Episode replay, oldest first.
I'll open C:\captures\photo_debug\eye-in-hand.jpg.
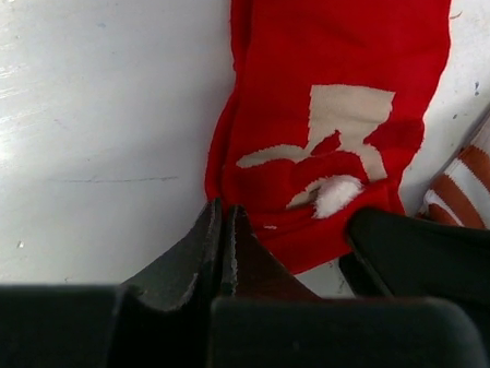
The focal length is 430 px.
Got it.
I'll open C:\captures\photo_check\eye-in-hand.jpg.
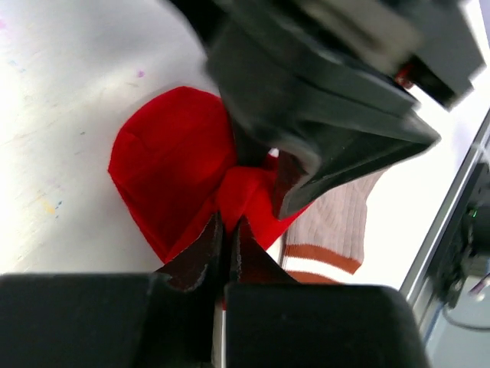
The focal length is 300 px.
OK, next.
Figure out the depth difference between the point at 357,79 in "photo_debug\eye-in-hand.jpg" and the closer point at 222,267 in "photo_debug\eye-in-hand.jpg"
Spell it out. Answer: Five centimetres.
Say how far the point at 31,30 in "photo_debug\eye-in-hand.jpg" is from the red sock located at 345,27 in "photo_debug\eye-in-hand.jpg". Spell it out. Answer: Ten centimetres.
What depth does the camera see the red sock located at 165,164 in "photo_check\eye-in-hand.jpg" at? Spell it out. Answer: Fourteen centimetres.
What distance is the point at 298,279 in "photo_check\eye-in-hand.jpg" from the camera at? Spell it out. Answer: Twenty centimetres.
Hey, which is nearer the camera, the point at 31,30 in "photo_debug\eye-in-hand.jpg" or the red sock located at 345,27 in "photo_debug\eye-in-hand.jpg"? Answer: The point at 31,30 in "photo_debug\eye-in-hand.jpg".
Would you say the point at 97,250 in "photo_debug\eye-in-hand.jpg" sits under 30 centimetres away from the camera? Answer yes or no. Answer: Yes.
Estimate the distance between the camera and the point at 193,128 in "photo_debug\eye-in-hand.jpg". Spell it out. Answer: Fifteen centimetres.
